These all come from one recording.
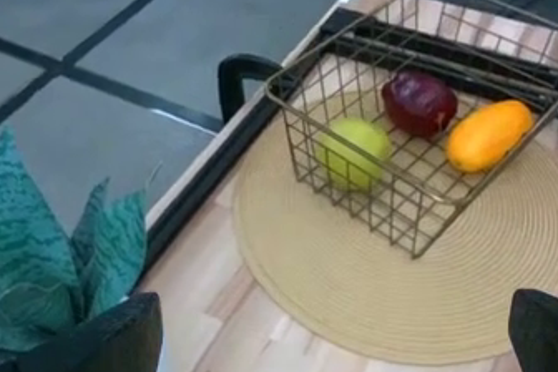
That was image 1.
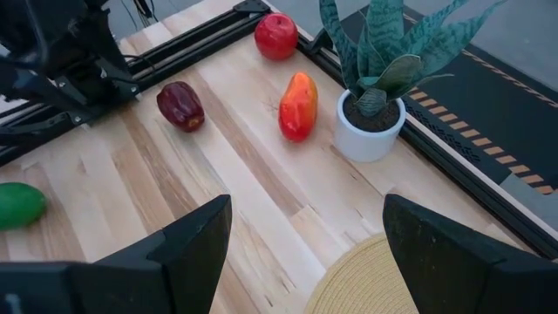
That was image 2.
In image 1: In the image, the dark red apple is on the right.
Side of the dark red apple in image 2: left.
